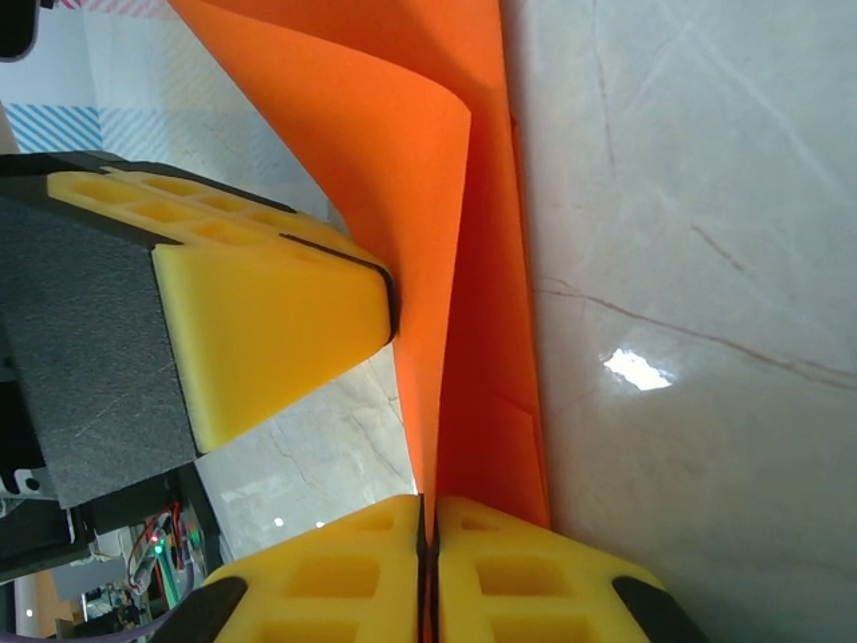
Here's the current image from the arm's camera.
how far left or right do the fingers have to go to be in line with the folded layers at 449,201
Use cm.
0.2 cm right
how far is the folded layers at 449,201 in front of gripper along the direction its pointing
Use cm.
0.7 cm
on the wrist cam picture how far up or down is the folded layers at 449,201 from where the fingers aim
Use cm.
5.5 cm up
